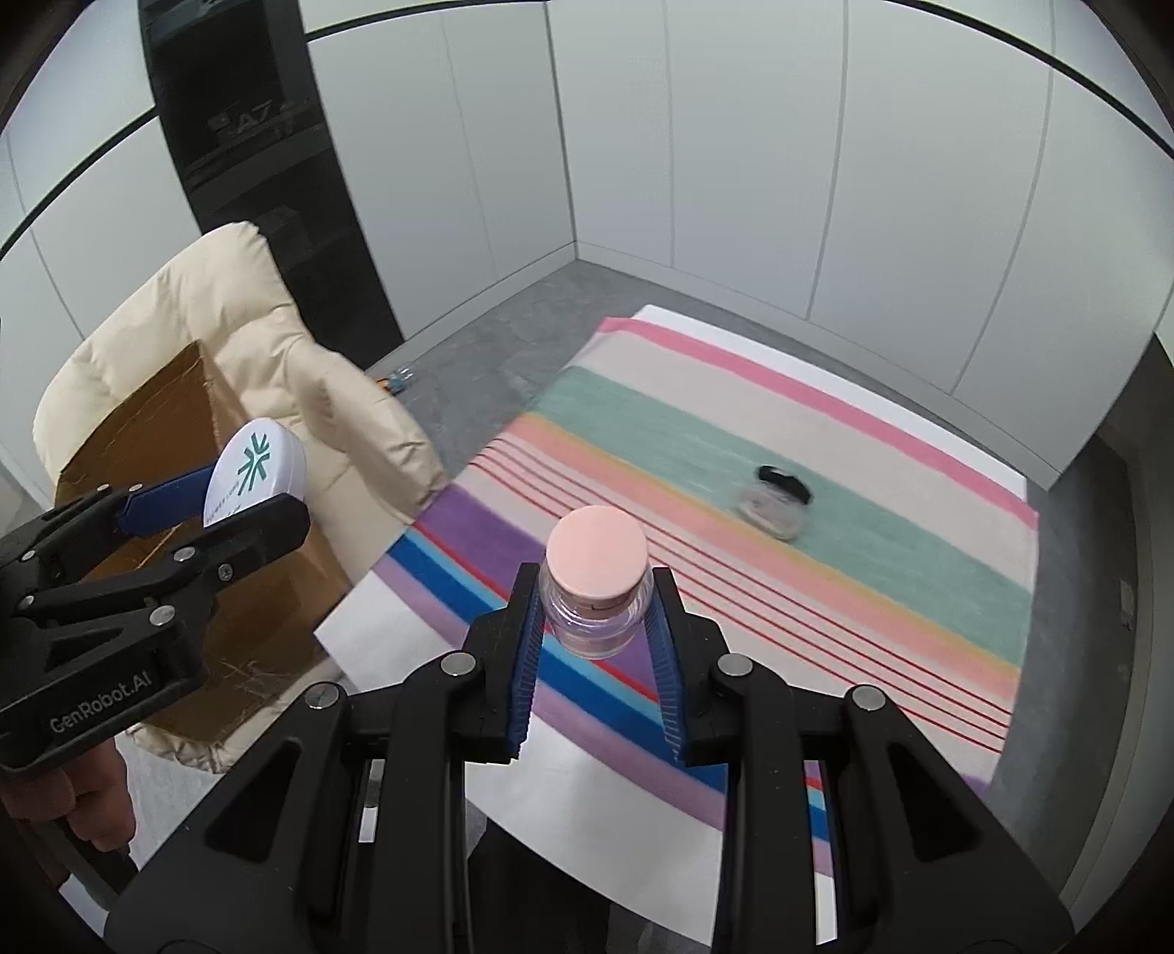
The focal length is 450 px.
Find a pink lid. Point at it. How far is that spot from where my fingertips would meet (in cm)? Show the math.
Where the fingertips would meet: at (592, 586), depth ≈ 12.9 cm
Pink lid: at (596, 551), depth ≈ 8.3 cm
Ahead = object depth - fingertip depth = 8.3 - 12.9 = -4.6 cm
Right of the fingertips ≈ 0.0 cm
Down from the fingertips ≈ -2.0 cm
Straight-line distance = √(ahead² + right² + down²) = √((-4.6)² + 0.0² + (-2.0)²) = 5.0 cm
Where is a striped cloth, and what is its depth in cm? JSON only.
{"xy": [902, 588], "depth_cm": 30.2}
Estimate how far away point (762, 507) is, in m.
0.343
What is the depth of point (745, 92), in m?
0.773
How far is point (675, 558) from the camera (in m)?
0.347
